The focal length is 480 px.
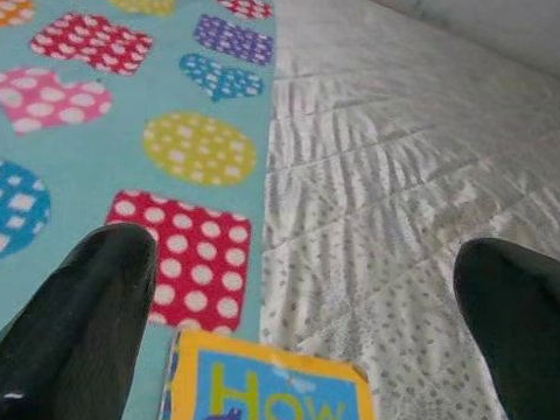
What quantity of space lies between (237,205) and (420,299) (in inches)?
8.48

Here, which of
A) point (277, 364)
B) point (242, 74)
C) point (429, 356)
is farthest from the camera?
point (242, 74)

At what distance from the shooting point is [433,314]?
1.578 ft

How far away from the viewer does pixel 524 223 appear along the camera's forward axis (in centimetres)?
69.3

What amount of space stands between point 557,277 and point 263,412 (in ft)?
0.96

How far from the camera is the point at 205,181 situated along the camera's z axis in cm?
50.8

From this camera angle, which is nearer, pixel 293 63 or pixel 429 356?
pixel 429 356

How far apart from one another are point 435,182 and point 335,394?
0.41m

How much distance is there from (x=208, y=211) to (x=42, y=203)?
0.15 metres

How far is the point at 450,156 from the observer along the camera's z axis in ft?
2.53

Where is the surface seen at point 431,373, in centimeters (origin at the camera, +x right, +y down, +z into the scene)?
(13.7, 14.8, 42.1)

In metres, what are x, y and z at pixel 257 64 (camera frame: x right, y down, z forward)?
(-0.037, -0.234, 0.768)

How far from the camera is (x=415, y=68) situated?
1.05 meters

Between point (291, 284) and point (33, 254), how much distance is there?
222 millimetres

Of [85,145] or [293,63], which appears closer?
[85,145]

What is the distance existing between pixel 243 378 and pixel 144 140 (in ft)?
0.97

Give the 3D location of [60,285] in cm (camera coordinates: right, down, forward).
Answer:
(-3.4, 1.2, 7.1)

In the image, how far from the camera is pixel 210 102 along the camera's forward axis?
2.066 feet

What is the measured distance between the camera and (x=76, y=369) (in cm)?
6.2

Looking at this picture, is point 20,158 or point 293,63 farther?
point 293,63

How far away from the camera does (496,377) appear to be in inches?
3.36

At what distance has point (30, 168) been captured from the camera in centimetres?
43.9

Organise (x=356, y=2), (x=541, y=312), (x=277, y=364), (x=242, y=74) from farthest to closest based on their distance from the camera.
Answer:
(x=356, y=2) > (x=242, y=74) > (x=277, y=364) > (x=541, y=312)
